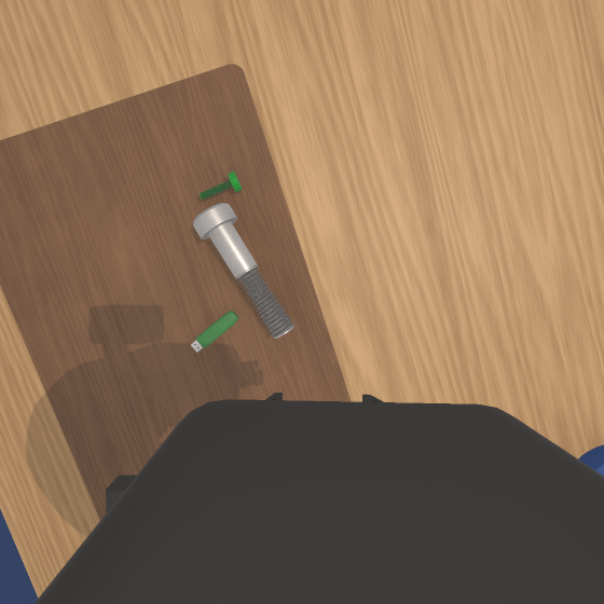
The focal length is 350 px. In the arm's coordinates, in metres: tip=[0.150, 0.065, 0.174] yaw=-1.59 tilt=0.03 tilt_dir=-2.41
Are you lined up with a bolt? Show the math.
Bolt: pixel (242, 264)
Going straight down, the gripper lands at: (306, 329)
Offset right in the image ~ -0.049 m
Offset up in the image ~ 0.051 m
Image right, in the arm's axes = (cos(yaw), sin(yaw)) = (cos(-1.59), sin(-1.59)) = (-0.019, -1.000)
Image up, in the arm's axes = (-sin(yaw), cos(yaw)) = (1.000, -0.019)
Move = offset right * image right + offset up * image up = -0.049 * (-0.019, -1.000) + 0.051 * (1.000, -0.019) = (0.052, 0.048) m
Target = tip + move = (0.150, 0.065) + (0.052, 0.048) = (0.202, 0.113) m
Length of the move = sqrt(0.052**2 + 0.048**2) = 0.071 m
Lined up (within 0.02 m)? 0.071 >= 0.02, so no
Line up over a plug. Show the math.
Plug: pixel (215, 330)
Going straight down, the gripper lands at: (306, 329)
Offset right in the image ~ -0.072 m
Offset up in the image ~ -0.001 m
Image right, in the arm's axes = (cos(yaw), sin(yaw)) = (cos(-1.59), sin(-1.59)) = (-0.019, -1.000)
Image up, in the arm's axes = (-sin(yaw), cos(yaw)) = (1.000, -0.019)
Move = offset right * image right + offset up * image up = -0.072 * (-0.019, -1.000) + (-0.001) * (1.000, -0.019) = (0.000, 0.072) m
Target = tip + move = (0.150, 0.065) + (0.000, 0.072) = (0.150, 0.137) m
Length of the move = sqrt(0.000**2 + 0.072**2) = 0.072 m
Lined up to begin with (within 0.02 m)? 0.072 >= 0.02, so no
